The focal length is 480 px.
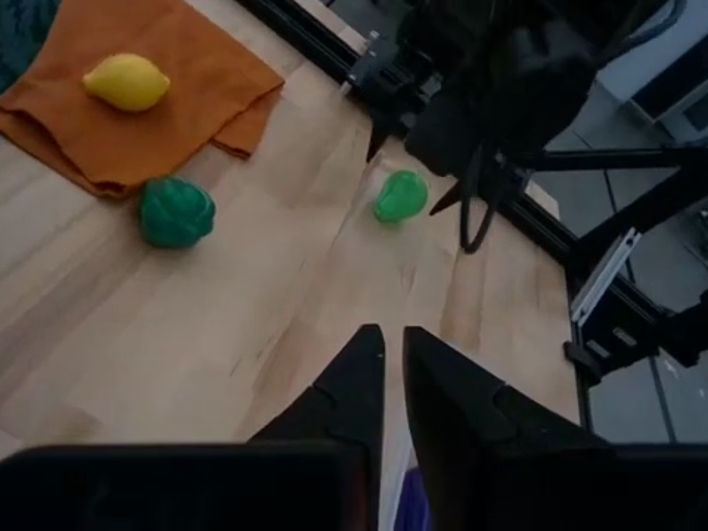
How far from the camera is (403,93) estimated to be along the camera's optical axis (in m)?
0.618

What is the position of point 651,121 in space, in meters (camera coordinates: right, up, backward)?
(3.273, 1.583, -5.258)

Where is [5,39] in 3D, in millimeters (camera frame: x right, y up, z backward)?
(-108, 70, -145)

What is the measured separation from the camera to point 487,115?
364mm

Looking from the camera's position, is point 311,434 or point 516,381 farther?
point 516,381

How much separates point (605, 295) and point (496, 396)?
0.737 m

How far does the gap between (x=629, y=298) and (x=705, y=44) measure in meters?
5.469

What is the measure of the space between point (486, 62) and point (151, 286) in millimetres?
301

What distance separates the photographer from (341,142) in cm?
55.5

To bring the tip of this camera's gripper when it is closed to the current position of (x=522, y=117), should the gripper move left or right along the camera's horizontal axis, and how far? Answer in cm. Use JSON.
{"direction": "right", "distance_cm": 11.1}

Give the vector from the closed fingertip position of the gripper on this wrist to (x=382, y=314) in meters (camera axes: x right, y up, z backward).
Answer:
(0.017, -0.024, -0.321)

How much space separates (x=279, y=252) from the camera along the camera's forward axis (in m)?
0.401

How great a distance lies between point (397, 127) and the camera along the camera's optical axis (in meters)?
0.644

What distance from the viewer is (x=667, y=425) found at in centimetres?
239.8

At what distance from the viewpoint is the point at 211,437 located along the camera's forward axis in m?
0.285

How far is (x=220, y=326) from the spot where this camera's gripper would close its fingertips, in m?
0.244

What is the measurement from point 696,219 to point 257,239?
564.6 centimetres

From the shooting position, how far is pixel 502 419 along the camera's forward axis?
0.063 m

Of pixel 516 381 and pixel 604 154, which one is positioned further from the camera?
pixel 604 154

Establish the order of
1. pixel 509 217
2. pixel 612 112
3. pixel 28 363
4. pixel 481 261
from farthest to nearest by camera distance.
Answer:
pixel 612 112 → pixel 509 217 → pixel 481 261 → pixel 28 363

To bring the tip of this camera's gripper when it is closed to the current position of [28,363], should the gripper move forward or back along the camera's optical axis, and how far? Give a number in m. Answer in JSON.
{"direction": "forward", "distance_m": 0.142}

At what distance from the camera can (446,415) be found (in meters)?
0.072

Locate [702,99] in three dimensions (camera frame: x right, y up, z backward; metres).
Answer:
(3.570, 1.698, -4.886)

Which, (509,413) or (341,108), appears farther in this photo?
(341,108)

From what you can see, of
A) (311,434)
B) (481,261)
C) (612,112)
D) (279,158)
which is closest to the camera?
(311,434)

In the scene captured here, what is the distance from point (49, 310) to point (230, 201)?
0.553ft

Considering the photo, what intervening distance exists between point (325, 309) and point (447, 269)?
0.625 ft
